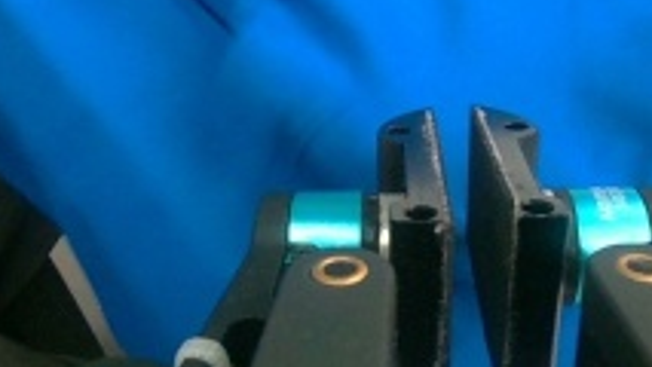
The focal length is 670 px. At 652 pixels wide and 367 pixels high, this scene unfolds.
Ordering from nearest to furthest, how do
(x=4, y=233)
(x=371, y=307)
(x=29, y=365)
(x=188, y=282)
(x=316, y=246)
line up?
(x=371, y=307)
(x=316, y=246)
(x=188, y=282)
(x=29, y=365)
(x=4, y=233)

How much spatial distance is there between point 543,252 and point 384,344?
0.101 feet

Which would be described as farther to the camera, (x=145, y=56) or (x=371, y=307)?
(x=145, y=56)

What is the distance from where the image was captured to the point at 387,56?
16.2cm

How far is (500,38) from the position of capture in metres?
0.173

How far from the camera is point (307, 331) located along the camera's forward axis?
0.064 m

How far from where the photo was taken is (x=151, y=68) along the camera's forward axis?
158 mm

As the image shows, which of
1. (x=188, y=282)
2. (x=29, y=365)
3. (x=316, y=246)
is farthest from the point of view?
(x=29, y=365)

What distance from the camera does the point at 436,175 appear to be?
3.69 inches

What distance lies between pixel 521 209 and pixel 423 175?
0.017 m

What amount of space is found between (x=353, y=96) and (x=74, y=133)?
62 mm

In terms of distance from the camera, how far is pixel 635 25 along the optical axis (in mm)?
173

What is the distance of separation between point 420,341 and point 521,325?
1.4 cm

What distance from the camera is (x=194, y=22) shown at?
0.545ft

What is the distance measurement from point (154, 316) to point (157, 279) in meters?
0.011

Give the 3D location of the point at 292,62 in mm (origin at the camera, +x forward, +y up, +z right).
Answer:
(155, 28, -7)

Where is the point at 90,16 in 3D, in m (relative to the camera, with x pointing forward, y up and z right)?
(0.167, 0.041, -0.057)

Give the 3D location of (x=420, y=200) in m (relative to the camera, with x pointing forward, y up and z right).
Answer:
(0.089, -0.002, 0.013)

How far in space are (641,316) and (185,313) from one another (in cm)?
10.5

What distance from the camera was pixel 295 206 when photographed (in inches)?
3.60

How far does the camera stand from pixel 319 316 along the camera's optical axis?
0.066 m

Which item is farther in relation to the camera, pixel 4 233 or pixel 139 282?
pixel 4 233

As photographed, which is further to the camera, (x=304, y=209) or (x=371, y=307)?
(x=304, y=209)
